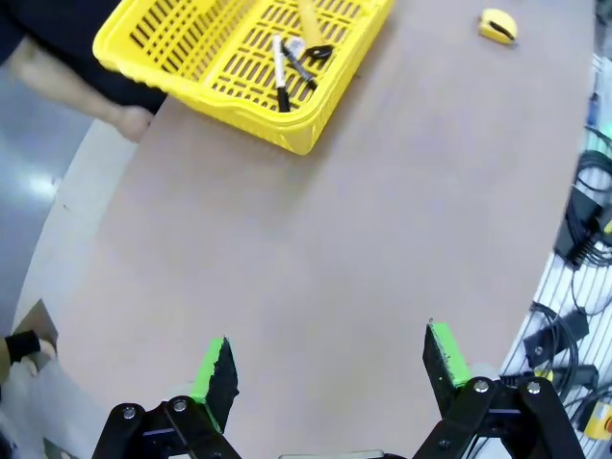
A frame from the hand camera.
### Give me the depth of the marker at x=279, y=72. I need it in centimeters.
43.3 centimeters from the camera.

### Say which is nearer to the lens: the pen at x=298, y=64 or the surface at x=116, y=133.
That would be the pen at x=298, y=64.

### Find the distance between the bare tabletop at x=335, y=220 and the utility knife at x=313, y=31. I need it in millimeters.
About 269 millimeters apart.

